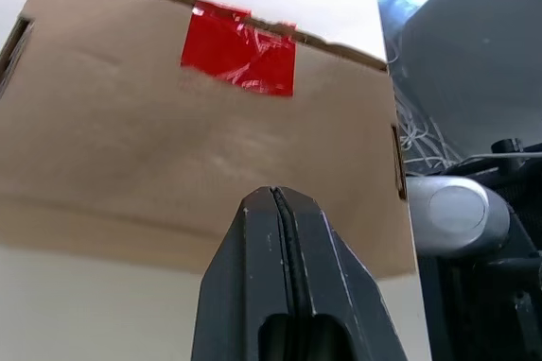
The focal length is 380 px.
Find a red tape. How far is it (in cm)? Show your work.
Position in the image: (237, 49)
Edges: (187, 35), (294, 62)
Span in pixels = √((294 - 187)² + (62 - 35)²) = 110 px
Real span ≈ 3.7 cm
Depth = focal length × real span / span in pixels = 380 × 3.7 / 110 = 12.8 cm
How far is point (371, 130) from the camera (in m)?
0.129
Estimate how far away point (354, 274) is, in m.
0.063
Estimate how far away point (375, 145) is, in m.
0.127
